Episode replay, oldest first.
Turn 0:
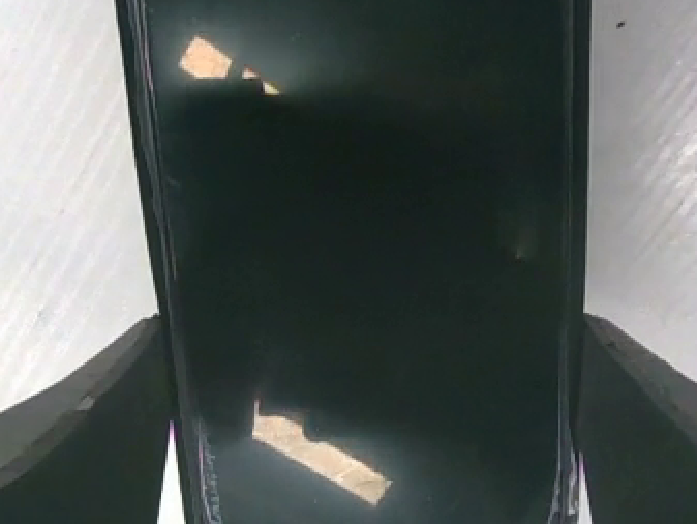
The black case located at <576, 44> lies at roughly 12.4cm from the camera.
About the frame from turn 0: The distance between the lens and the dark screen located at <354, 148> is 13.0cm.
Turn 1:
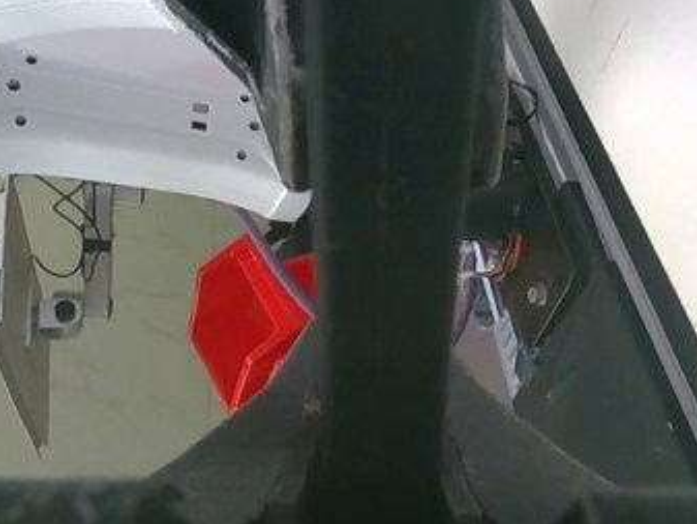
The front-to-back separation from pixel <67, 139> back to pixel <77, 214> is 50.8cm.
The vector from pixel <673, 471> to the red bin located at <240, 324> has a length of 56.9cm.
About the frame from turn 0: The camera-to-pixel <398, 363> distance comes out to 14.0cm.
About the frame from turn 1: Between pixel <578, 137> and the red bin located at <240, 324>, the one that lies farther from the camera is the red bin located at <240, 324>.
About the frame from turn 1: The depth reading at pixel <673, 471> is 35.3cm.
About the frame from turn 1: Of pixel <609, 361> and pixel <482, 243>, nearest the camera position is pixel <609, 361>.
